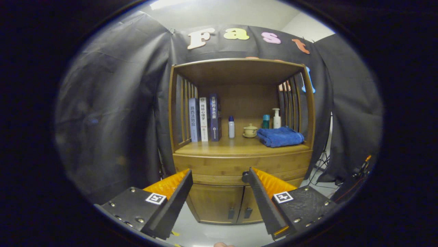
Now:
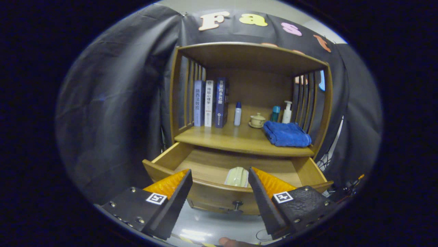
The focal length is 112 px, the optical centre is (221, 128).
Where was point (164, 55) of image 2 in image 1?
[156, 76]
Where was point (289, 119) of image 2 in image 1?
[279, 124]
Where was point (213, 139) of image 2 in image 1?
[211, 150]
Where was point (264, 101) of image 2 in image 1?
[254, 112]
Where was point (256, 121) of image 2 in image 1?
[249, 131]
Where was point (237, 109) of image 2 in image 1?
[230, 123]
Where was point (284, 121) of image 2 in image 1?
[275, 127]
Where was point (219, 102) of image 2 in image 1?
[213, 117]
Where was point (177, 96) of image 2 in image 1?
[175, 112]
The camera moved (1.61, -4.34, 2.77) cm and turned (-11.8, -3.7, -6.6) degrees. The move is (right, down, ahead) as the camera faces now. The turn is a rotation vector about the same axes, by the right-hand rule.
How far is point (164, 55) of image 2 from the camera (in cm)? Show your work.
Same point in image 1: (156, 76)
Lens distortion: too large to triangulate
Depth: about 56.8 cm
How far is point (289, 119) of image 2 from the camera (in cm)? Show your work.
Same point in image 1: (279, 124)
Lens distortion: too large to triangulate
Depth: about 52.1 cm
